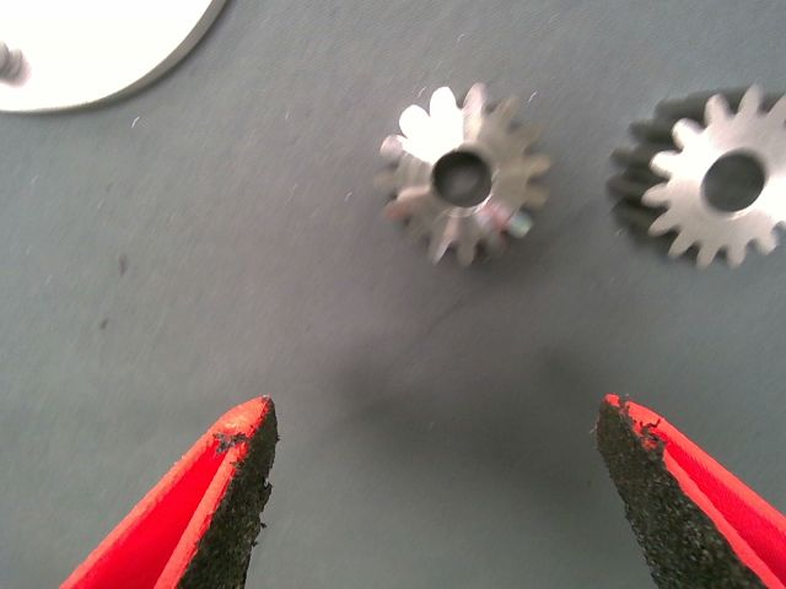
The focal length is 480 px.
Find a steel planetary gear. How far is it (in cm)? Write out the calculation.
Location: (451, 146)
Edges: (391, 217), (534, 132)
Span in the image = √((534 - 391)² + (217 - 132)²) = 166 px
Physical span ≈ 3.9 cm
Distance from the camera = focal length × physical span / span in the image = 480 × 3.9 / 166 = 11.3 cm
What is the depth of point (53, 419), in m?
0.171
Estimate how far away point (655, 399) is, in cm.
15.8
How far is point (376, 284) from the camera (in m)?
0.149
